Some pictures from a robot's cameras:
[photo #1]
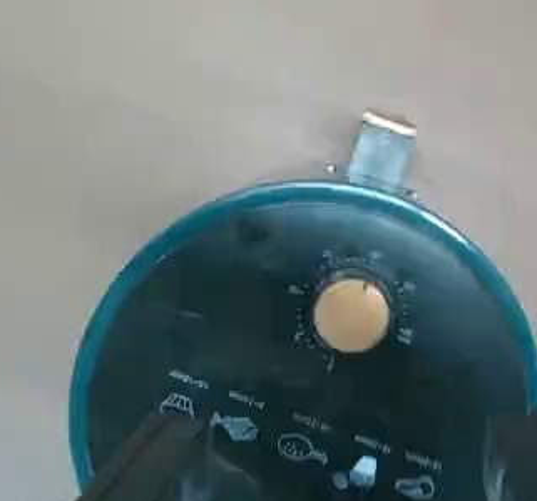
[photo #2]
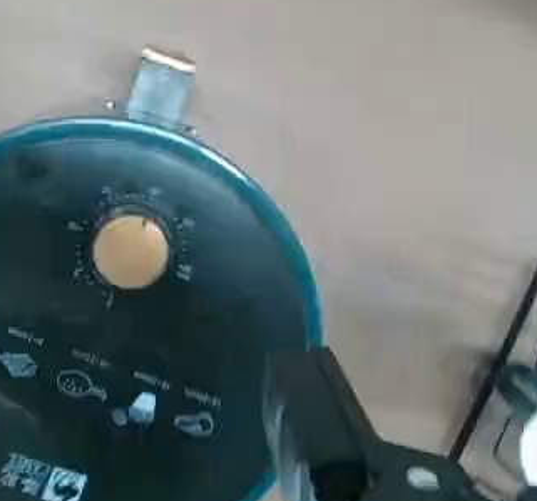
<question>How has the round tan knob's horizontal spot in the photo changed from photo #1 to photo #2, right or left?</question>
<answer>left</answer>
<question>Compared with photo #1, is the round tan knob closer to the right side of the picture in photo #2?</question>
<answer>no</answer>
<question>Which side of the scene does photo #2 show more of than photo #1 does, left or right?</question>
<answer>right</answer>
